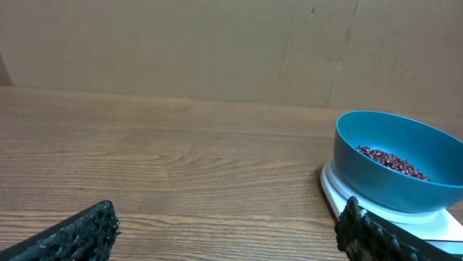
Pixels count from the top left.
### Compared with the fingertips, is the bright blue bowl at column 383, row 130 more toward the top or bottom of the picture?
top

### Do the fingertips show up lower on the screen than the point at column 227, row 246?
no

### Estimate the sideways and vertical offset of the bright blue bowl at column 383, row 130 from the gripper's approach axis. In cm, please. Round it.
24 right / 9 down

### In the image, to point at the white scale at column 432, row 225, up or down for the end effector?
down

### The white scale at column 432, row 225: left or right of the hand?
right

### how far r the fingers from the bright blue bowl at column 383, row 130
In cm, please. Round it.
37

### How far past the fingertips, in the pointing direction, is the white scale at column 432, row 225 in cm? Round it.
13

